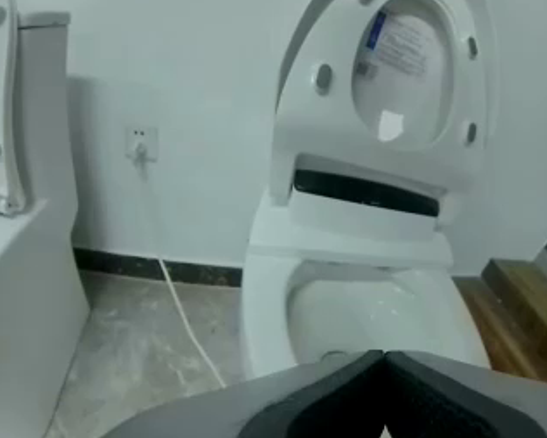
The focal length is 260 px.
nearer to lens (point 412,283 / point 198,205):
point 412,283
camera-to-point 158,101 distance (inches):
23.4
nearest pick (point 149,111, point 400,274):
point 400,274
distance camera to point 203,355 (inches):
26.8
